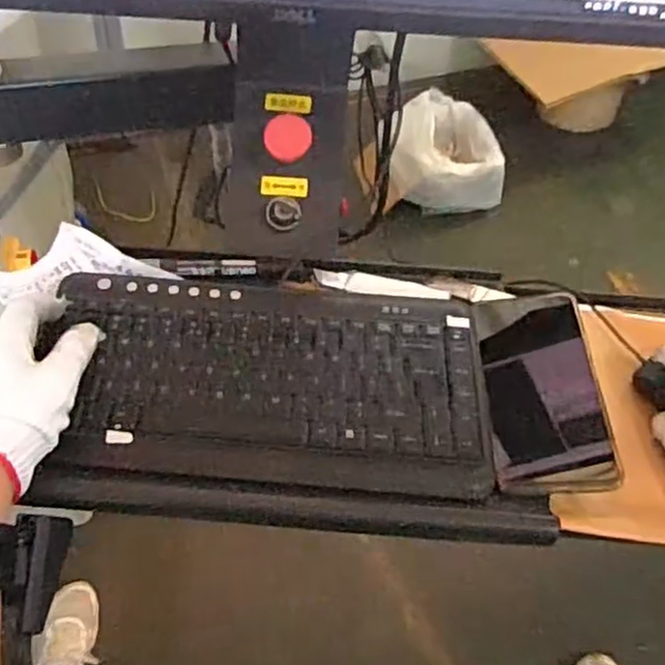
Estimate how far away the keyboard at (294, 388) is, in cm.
49.7
